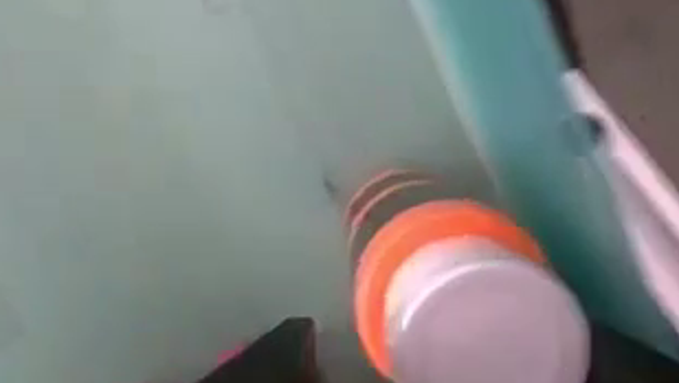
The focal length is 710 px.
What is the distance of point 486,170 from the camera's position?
7.67 inches

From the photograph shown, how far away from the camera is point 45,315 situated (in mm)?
195

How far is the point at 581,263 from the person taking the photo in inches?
6.47

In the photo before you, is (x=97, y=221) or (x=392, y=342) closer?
(x=392, y=342)

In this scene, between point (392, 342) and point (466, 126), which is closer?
point (392, 342)

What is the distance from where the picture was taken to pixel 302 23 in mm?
190

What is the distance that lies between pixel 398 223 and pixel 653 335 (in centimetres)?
6.2

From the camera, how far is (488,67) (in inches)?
7.05

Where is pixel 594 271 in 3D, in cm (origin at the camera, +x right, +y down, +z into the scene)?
(5.8, 1.8, 15.9)

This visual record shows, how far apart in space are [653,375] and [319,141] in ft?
0.408

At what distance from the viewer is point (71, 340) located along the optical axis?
19.6 cm

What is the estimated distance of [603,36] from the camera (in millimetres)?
1006

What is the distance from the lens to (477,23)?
176mm

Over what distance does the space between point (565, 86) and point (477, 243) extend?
4.6cm

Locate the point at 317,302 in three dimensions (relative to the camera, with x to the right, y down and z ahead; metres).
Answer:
(-0.006, 0.031, 0.198)

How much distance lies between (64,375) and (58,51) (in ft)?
0.284

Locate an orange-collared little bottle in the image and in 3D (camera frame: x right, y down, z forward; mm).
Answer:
(464, 311), at (17, 16, 95)
